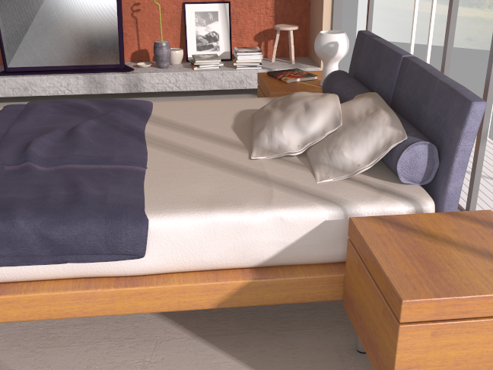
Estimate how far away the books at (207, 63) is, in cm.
651.1
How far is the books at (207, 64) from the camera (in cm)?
653.3
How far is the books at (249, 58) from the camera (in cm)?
652.4
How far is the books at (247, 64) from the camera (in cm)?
655.2
